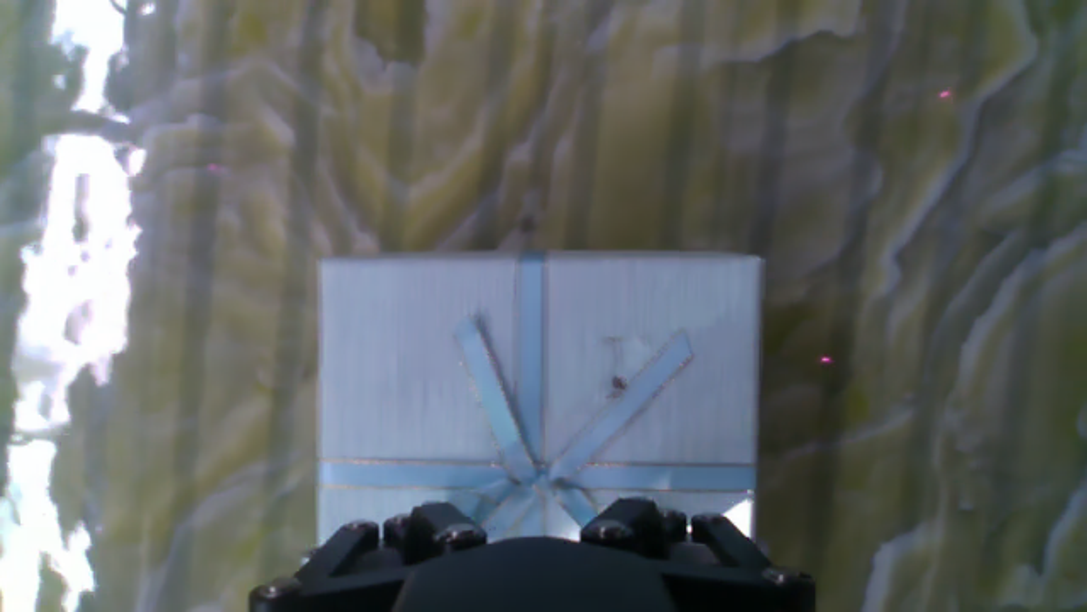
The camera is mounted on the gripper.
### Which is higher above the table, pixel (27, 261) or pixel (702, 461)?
Pixel (702, 461)

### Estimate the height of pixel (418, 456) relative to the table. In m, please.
0.074 meters

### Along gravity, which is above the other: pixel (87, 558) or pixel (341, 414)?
Pixel (341, 414)

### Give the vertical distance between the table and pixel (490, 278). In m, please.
0.075 meters

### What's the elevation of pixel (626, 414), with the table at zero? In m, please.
0.075 meters

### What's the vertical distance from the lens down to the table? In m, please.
0.329 meters

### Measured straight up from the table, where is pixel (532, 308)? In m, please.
0.075 meters

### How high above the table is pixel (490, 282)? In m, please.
0.075 meters

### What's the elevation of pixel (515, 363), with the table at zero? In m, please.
0.075 meters

